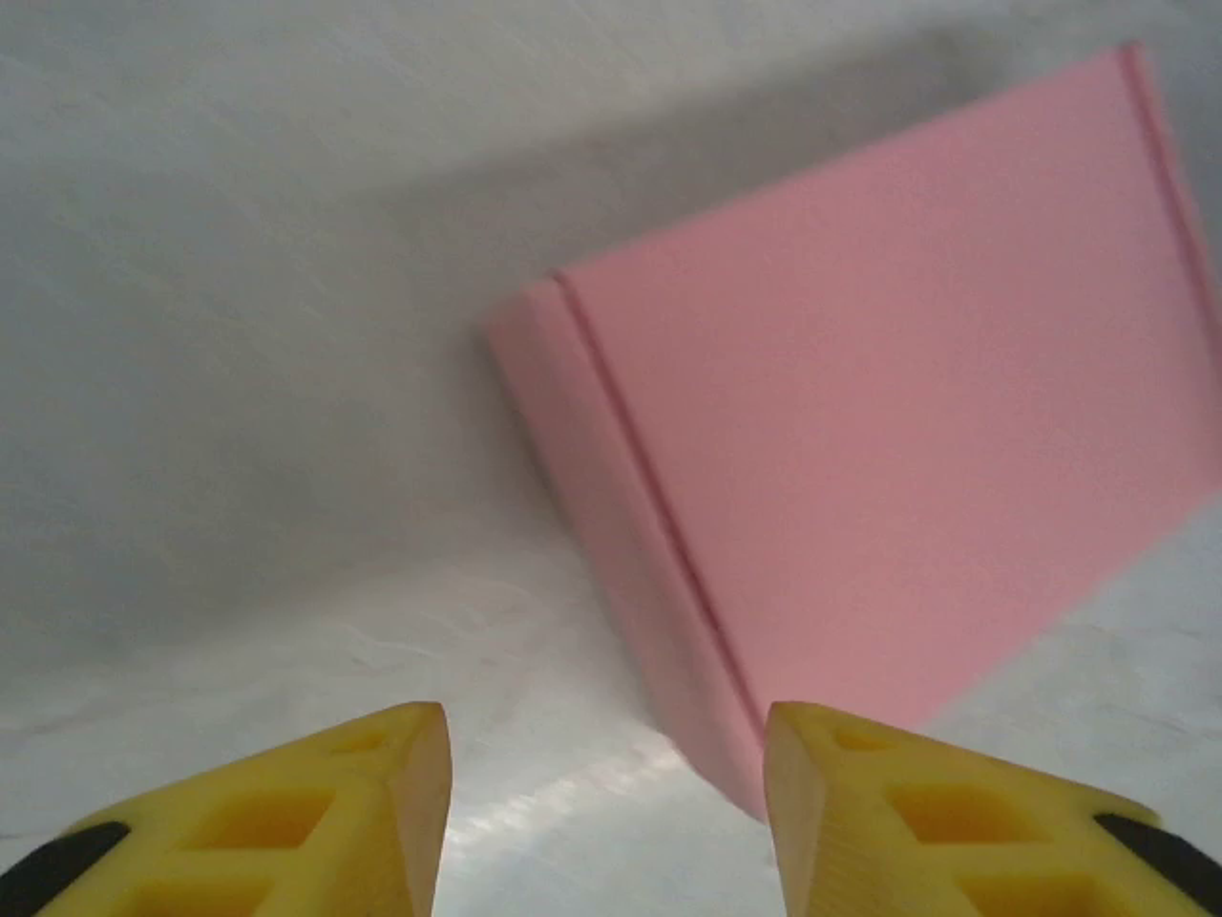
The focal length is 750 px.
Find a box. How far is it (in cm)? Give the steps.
Position in the image: (898, 423)
Opposite edges: (804, 176), (999, 662)
Span in the image = √((999 − 804)² + (662 − 176)²) = 524 px
Actual span ≈ 10.1 cm
Distance from the camera = focal length × actual span / span in the image = 750 × 10.1 / 524 = 14.5 cm
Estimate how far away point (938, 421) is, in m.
0.142
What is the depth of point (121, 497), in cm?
13.1
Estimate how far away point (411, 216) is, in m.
0.148
